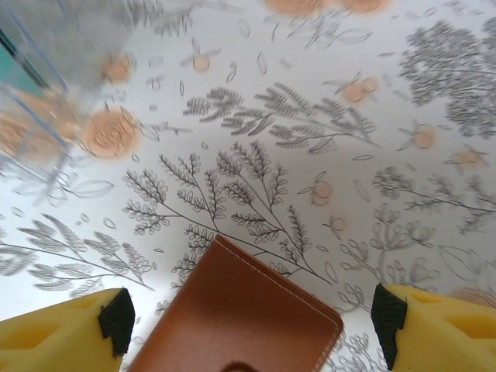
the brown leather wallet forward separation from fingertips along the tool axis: 3.1cm
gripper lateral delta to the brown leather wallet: left by 0.6cm
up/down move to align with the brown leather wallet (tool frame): down by 4.2cm
